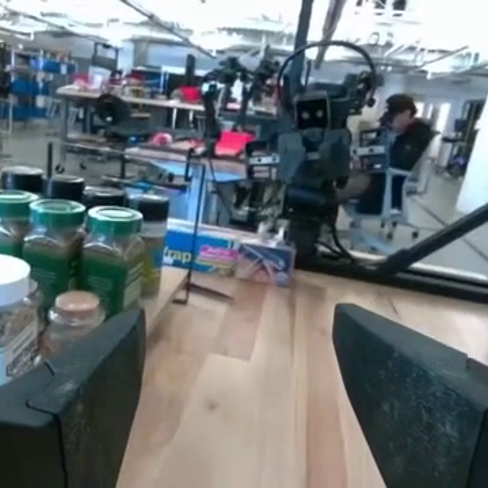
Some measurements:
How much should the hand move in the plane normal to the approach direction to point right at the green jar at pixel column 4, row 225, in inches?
6.8 in to the left / 2.0 in down
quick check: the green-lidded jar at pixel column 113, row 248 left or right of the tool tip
left
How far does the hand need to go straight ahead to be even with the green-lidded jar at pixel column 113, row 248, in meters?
around 0.231 m
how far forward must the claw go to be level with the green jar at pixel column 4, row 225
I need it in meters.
around 0.248 m
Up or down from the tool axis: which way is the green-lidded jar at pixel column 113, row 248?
down
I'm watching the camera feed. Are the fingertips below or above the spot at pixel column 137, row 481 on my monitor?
above
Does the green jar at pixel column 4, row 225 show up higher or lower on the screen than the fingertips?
higher
